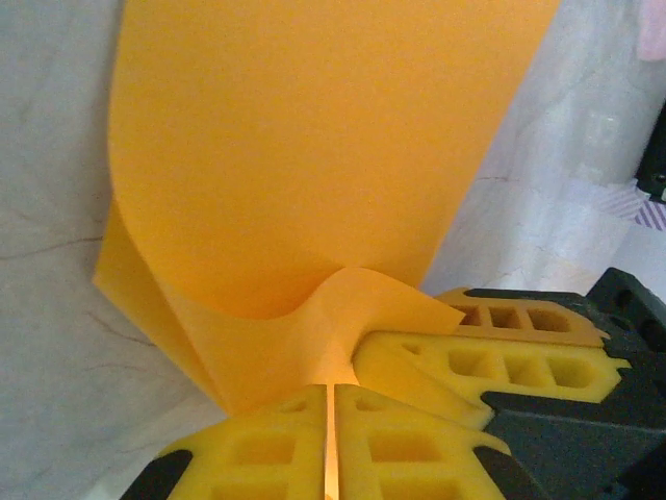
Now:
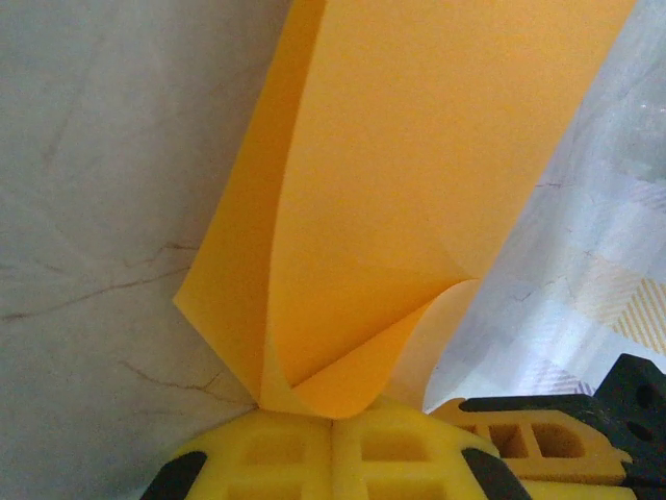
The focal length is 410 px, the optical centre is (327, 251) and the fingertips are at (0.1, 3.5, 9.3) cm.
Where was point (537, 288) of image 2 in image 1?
[493, 278]
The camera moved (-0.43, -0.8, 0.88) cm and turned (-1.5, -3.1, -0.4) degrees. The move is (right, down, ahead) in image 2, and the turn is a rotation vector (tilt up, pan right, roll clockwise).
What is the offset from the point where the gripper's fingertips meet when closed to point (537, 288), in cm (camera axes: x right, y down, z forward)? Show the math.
In image 1: (493, 278)
Lens distortion: small
Corrected for the turn = (493, 278) rotated by (1.5, 3.1, 0.4) degrees = (519, 269)
Parallax in y = 269 - 288 = -19 px
Pixels from centre = 269 - 251 = 18 px
Depth = (focal length · move down - pixels from centre · move ahead) / parallax = (410 · (-0.8) - 18 · 0.88) / (-19) = (-328 - 15.84) / (-19) = -343.84 / (-19) = 18.1 cm
Right of the camera = (x - centre x) · depth / focal length = (537 - 327) · 18.1 / 410 = 9.3 cm
Down from the camera = (y - centre y) · depth / focal length = (288 - 251) · 18.1 / 410 = 1.6 cm
Offset = (right, down, depth) - fingertips = (9.3, 1.6, 18.1) - (0.1, 3.5, 9.3) = (9.2, -1.9, 8.8) cm
Would closing now pinch that exact spot? no
